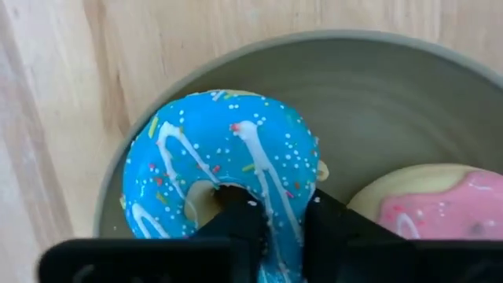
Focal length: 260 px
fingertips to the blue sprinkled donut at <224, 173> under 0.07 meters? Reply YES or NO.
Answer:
YES
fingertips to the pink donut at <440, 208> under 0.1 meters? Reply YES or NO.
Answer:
YES
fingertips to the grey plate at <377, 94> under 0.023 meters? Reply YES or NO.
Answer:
NO
